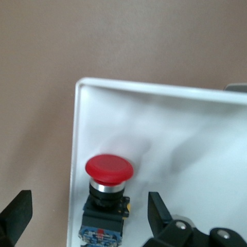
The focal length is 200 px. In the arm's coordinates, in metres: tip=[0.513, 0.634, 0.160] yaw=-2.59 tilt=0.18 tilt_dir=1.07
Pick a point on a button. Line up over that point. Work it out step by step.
Button: pixel (108, 169)
Where the gripper would land: (91, 196)
Offset right in the image ≈ 0.014 m
Offset up in the image ≈ 0.025 m
Image right, in the arm's axes = (cos(yaw), sin(yaw)) = (cos(-2.59), sin(-2.59)) = (-0.852, -0.524)
Image up, in the arm's axes = (-sin(yaw), cos(yaw)) = (0.524, -0.852)
Move = offset right · image right + offset up · image up = 0.014 · (-0.852, -0.524) + 0.025 · (0.524, -0.852) = (0.001, -0.029) m
New position = tip + move = (0.513, 0.634) + (0.001, -0.029) = (0.514, 0.605) m
Length of the move = √(0.001² + (-0.029)²) = 0.029 m
Lined up before moving (within 0.02 m)? 0.029 ≥ 0.02, so no
